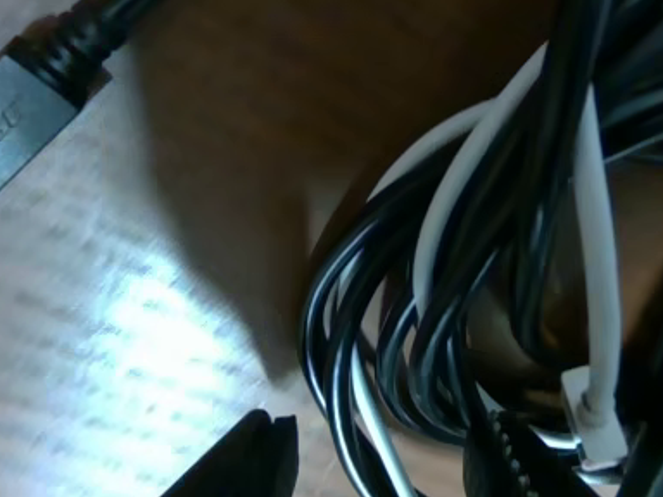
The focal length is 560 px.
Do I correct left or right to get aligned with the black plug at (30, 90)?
left

